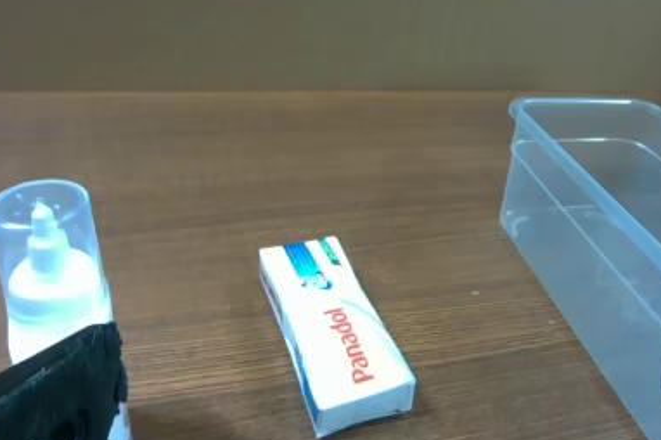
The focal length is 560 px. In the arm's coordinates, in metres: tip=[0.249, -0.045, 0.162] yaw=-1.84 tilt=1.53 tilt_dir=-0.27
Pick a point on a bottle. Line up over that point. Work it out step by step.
Bottle: pixel (40, 227)
Where the gripper would land: below the picture
Offset right in the picture ≈ -0.115 m
Offset up in the picture ≈ 0.082 m
Picture right, in the arm's axes = (cos(yaw), sin(yaw)) = (cos(-1.84), sin(-1.84)) = (-0.266, -0.964)
Picture up, in the arm's axes = (-sin(yaw), cos(yaw)) = (0.964, -0.266)
Move = offset right × picture right + offset up × picture up = -0.115 × (-0.266, -0.964) + 0.082 × (0.964, -0.266) = (0.110, 0.089) m
New position = tip + move = (0.249, -0.045) + (0.110, 0.089) = (0.359, 0.044) m
Length of the move = √(0.110² + 0.089²) = 0.141 m
Lined up before the move (within 0.02 m)? 0.141 ≥ 0.02, so no
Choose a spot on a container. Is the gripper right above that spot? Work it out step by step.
Container: pixel (651, 257)
Where the gripper would land: below the picture
Offset right in the picture ≈ 0.129 m
Offset up in the picture ≈ 0.148 m
Picture right, in the arm's axes = (cos(yaw), sin(yaw)) = (cos(-1.84), sin(-1.84)) = (-0.266, -0.964)
Picture up, in the arm's axes = (-sin(yaw), cos(yaw)) = (0.964, -0.266)
Move = offset right × picture right + offset up × picture up = 0.129 × (-0.266, -0.964) + 0.148 × (0.964, -0.266) = (0.108, -0.164) m
New position = tip + move = (0.249, -0.045) + (0.108, -0.164) = (0.357, -0.209) m
Length of the move = √(0.108² + (-0.164)²) = 0.196 m
Lined up (within 0.02 m)? 0.196 ≥ 0.02, so no
